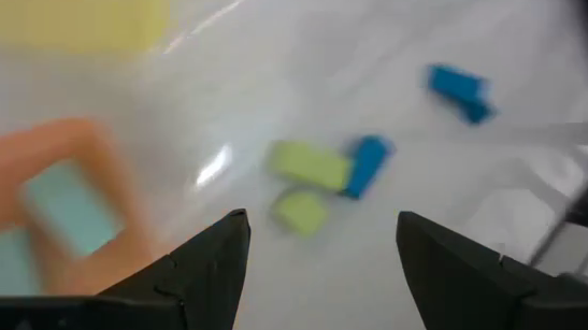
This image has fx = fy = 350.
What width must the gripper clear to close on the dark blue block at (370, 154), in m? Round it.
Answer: About 0.03 metres across.
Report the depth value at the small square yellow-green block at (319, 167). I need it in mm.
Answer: Approximately 301 millimetres.
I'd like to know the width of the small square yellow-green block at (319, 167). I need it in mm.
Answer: Maybe 30 millimetres.
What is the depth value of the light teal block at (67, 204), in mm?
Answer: Approximately 220 millimetres.
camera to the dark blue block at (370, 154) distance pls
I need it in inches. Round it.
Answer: The dark blue block at (370, 154) sits about 13 inches away.
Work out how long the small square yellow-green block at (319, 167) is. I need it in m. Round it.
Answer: Roughly 0.07 metres at its longest.
